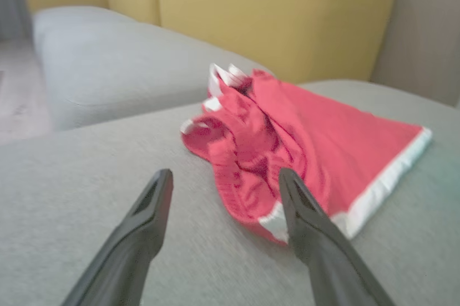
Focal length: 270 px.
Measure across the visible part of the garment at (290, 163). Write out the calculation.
True span ≈ 19.3 cm
Edge pixels: (182, 126), (386, 197)
Apparent span = √((386 − 182)² + (197 − 126)²) = 216 px
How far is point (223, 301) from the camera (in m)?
0.154
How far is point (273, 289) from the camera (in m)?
0.163
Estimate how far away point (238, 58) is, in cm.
81.5
